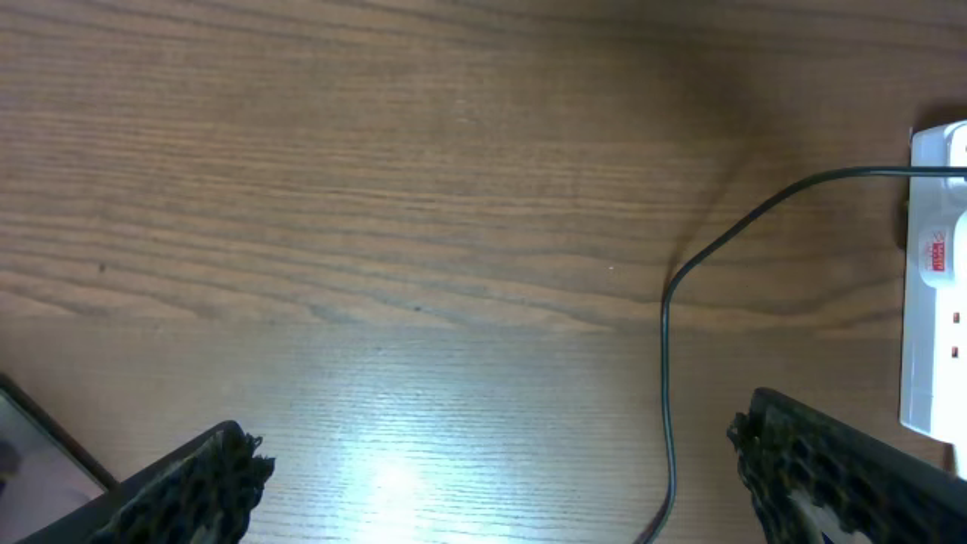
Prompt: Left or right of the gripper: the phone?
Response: Left.

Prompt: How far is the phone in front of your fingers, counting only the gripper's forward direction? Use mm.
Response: ~177 mm.

